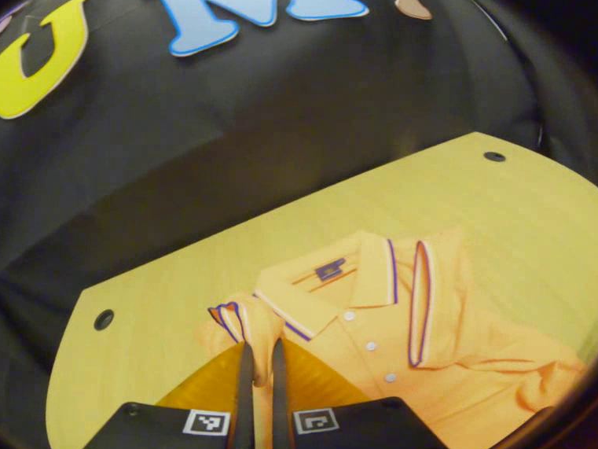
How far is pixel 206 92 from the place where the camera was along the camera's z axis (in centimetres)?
36.5

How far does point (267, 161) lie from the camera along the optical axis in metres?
0.460

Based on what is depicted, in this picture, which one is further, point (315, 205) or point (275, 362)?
point (315, 205)

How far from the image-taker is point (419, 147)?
1.777 ft

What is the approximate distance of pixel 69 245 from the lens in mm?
403

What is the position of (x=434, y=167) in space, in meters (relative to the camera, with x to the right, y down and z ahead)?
(0.295, -0.138, 0.471)

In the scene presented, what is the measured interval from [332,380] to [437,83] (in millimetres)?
691

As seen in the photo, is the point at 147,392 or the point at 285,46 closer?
the point at 147,392

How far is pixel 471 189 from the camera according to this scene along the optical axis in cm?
37.1

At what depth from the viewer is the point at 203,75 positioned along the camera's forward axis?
0.347 meters

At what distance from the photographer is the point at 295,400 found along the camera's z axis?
0.076m

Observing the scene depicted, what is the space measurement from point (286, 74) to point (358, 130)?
192 millimetres

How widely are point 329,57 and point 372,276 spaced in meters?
0.445

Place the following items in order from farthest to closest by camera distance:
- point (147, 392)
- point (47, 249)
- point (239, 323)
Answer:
1. point (47, 249)
2. point (147, 392)
3. point (239, 323)

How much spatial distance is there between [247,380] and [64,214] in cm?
57.5

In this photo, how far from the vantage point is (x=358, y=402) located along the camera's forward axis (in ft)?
0.219

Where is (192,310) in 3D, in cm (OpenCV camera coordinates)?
(-14.7, 14.0, 31.4)

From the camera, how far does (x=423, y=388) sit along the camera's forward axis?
14.6 centimetres

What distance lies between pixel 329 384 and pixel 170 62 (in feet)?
1.729

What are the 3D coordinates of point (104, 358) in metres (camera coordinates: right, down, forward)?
(-0.290, 0.238, 0.244)

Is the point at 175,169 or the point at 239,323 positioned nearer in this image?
the point at 239,323

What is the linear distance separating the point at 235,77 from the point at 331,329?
46.0 cm

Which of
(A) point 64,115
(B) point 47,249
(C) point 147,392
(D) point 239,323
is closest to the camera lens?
(D) point 239,323
